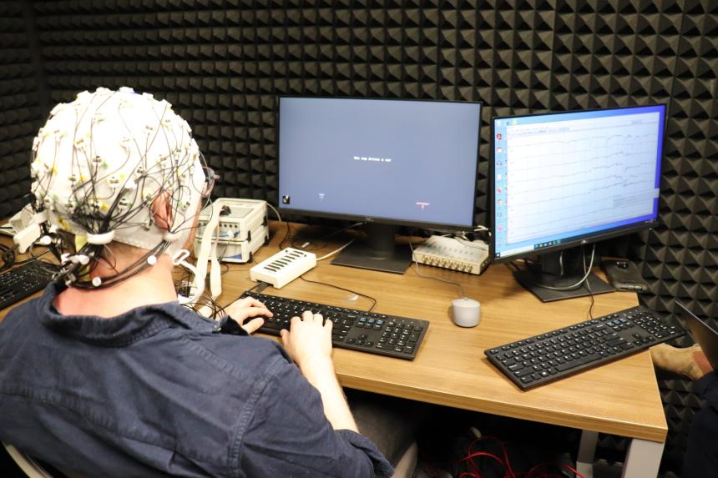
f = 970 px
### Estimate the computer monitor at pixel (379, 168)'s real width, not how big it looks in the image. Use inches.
Approximately 18.1 inches

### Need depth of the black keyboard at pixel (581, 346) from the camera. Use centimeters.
Approximately 189.6 centimeters

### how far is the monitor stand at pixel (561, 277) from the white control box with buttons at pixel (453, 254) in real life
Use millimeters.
Approximately 252 millimeters

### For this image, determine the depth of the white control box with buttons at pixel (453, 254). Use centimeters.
Approximately 226.3 centimeters

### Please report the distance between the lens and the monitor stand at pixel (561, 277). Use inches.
Approximately 86.1 inches

